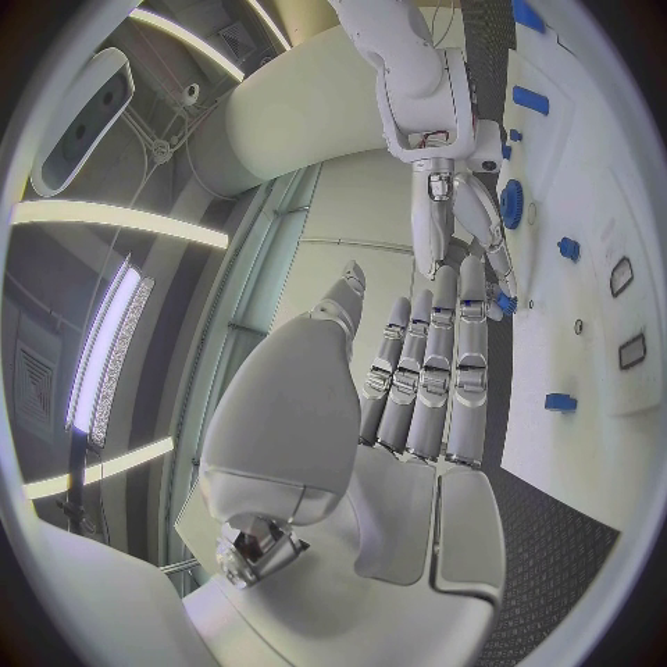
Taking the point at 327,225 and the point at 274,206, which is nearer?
the point at 327,225

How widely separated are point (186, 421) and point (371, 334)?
2.01 metres

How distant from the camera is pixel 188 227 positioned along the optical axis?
1.06 m

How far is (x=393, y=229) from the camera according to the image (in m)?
1.13

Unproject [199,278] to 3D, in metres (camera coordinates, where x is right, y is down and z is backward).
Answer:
(-1.500, -0.512, -1.717)

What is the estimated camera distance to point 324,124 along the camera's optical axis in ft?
3.27

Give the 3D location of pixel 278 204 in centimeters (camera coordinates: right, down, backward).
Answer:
(-72.0, -131.8, -207.8)

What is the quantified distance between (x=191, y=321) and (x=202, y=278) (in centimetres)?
39.2

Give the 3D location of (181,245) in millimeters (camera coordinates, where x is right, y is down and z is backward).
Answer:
(-1630, -772, -1506)

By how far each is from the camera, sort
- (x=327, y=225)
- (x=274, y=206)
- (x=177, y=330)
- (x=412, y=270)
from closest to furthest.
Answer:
(x=412, y=270)
(x=327, y=225)
(x=177, y=330)
(x=274, y=206)

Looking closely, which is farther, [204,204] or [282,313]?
[204,204]

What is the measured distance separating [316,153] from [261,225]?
1047 millimetres

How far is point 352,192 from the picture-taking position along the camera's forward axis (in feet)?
4.22

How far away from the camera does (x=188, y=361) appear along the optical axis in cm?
151.6

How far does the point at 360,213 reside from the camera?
1.23 m

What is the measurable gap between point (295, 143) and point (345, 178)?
1.509 feet

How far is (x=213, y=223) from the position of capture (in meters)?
1.72

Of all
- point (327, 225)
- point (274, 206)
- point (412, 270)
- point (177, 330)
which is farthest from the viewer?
point (274, 206)

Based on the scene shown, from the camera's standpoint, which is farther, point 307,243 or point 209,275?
point 209,275

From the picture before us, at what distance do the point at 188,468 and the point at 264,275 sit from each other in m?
2.02

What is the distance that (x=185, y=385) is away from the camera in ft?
5.01

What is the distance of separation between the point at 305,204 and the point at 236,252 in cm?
86.6

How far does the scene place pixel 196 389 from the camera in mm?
1652
